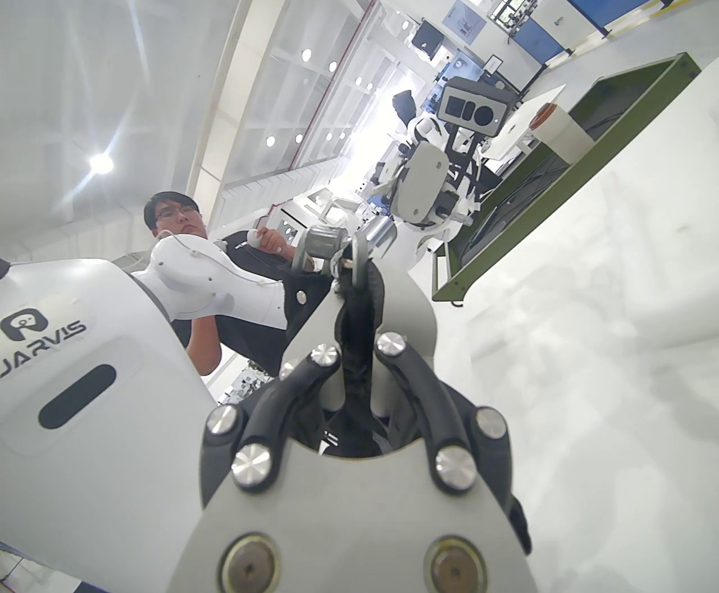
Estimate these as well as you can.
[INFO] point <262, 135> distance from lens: 18ft
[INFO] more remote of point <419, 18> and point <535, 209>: Point <419, 18>
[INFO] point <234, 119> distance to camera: 15ft
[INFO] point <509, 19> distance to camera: 14ft
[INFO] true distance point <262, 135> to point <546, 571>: 22ft
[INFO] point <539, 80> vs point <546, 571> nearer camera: Point <546, 571>
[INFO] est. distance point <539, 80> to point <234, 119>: 18ft
